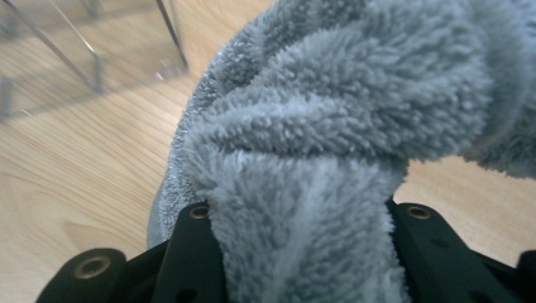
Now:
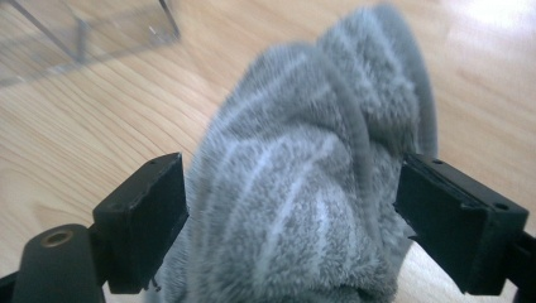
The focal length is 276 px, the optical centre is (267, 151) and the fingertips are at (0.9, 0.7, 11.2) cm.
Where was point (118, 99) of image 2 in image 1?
[134, 125]
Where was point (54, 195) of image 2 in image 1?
[82, 212]
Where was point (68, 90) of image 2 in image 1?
[87, 118]
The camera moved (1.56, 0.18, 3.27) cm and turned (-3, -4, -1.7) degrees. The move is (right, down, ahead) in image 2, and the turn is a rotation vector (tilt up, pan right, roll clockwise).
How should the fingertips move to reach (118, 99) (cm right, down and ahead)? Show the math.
Match in image 1: (134, 125)
Lens distortion: small
Without the rotation = (134, 125) rotated by (3, 4, 1.7) degrees = (157, 108)
Parallax in x = 157 - 118 = 39 px
Pixels from centre = 157 - 267 = -110 px
Depth = (focal length × move right - pixels from centre × move ahead) / parallax = (276 × 1.56 - (-110) × 3.27) / 39 = (430.56 - (-359.7)) / 39 = 790.26 / 39 = 20.3 cm
Right of the camera ≈ -11.1 cm
Down from the camera ≈ -3.9 cm
Offset = (right, down, depth) - fingertips = (-11.1, -3.9, 20.3) - (0.9, 0.7, 11.2) = (-12.0, -4.6, 9.1) cm
Between the fingers? no
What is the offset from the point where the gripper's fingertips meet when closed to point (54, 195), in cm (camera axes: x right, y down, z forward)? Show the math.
Match in image 1: (82, 212)
Lens distortion: small
Without the rotation = (82, 212) rotated by (3, 4, 1.7) degrees = (109, 190)
Parallax in x = 109 - 54 = 55 px
Pixels from centre = 109 - 267 = -158 px
Depth = (focal length × move right - pixels from centre × move ahead) / parallax = (276 × 1.56 - (-158) × 3.27) / 55 = (430.56 - (-516.66)) / 55 = 947.22 / 55 = 17.2 cm
Right of the camera = (x - centre x) × depth / focal length = (54 - 267) × 17.2 / 276 = -13.3 cm
Down from the camera = (y - centre y) × depth / focal length = (195 - 151) × 17.2 / 276 = 2.7 cm
Offset = (right, down, depth) - fingertips = (-13.3, 2.7, 17.2) - (0.9, 0.7, 11.2) = (-14.2, 2.0, 6.0) cm
Between the fingers? no
